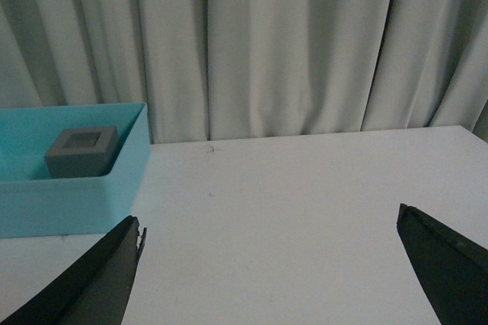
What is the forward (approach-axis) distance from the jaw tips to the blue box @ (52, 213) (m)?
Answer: 0.249 m
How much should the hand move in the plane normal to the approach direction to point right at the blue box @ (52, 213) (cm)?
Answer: left by 24.6 cm / down by 22.2 cm
